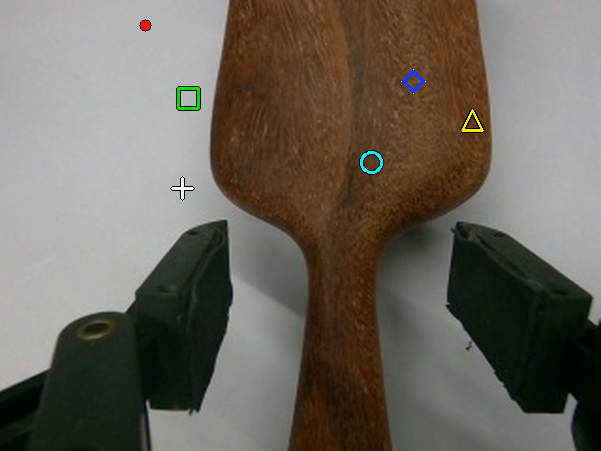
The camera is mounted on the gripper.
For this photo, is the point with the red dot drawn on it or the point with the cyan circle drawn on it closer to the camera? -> the point with the cyan circle drawn on it
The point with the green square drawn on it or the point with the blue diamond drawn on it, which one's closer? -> the point with the blue diamond drawn on it
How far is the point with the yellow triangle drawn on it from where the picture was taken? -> ~8.9 cm
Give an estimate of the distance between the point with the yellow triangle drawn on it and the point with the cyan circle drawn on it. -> ~2.5 cm
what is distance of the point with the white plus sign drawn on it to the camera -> ~15.7 cm
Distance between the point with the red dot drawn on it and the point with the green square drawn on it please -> ~6.6 cm
